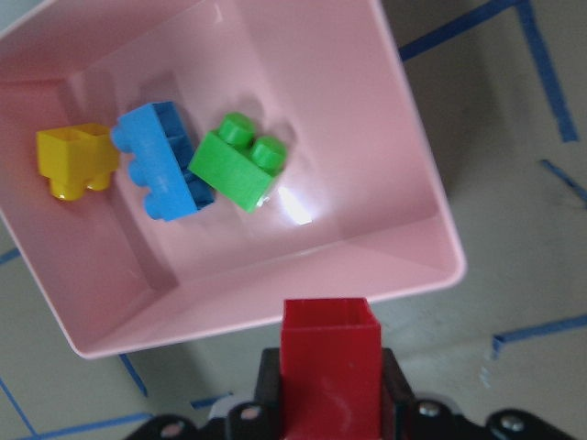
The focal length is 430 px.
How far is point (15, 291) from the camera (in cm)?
51.8
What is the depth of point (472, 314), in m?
0.36
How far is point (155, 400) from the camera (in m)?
0.50
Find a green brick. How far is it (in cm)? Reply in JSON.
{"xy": [239, 165], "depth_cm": 33.6}
